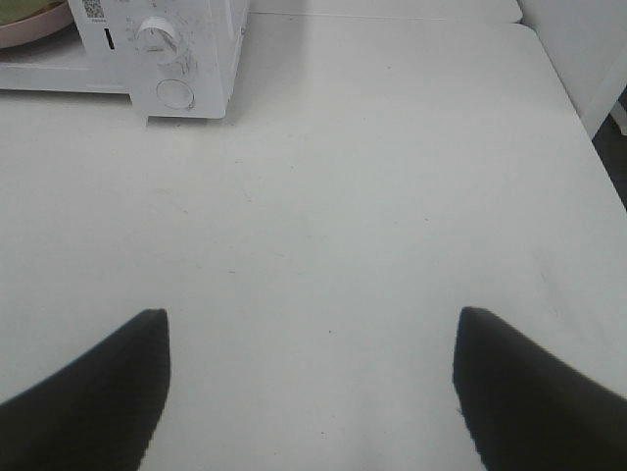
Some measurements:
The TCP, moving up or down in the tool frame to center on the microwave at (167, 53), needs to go 5.2 centimeters up.
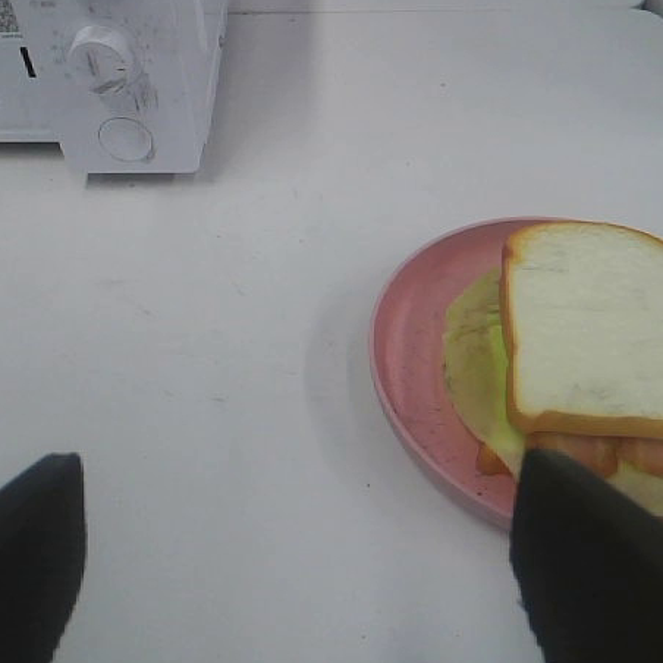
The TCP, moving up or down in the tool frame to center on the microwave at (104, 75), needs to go 5.0 centimeters up.
